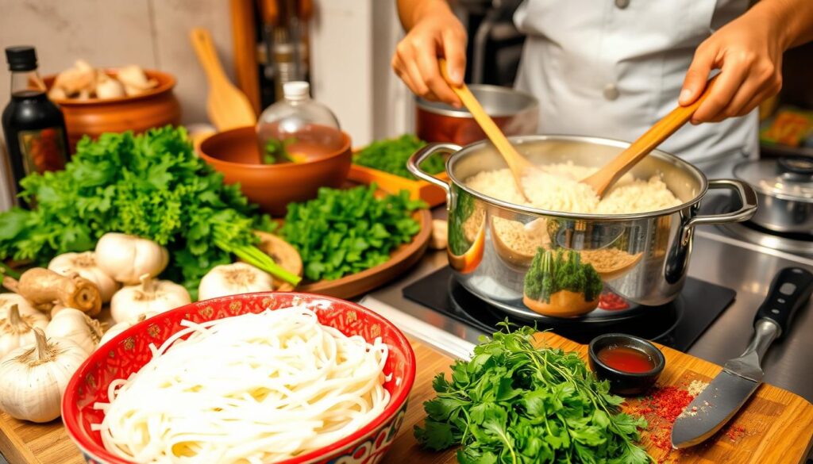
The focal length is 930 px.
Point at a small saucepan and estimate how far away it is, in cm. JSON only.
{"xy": [463, 121], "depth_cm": 126.9}
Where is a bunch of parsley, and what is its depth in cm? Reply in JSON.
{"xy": [348, 229], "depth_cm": 104.9}
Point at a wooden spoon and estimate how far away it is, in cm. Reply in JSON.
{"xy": [492, 132], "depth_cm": 100.1}
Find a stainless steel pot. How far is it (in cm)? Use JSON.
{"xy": [596, 238], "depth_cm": 85.2}
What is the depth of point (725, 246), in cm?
112.1
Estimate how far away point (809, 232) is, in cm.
111.3
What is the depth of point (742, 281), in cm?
104.1
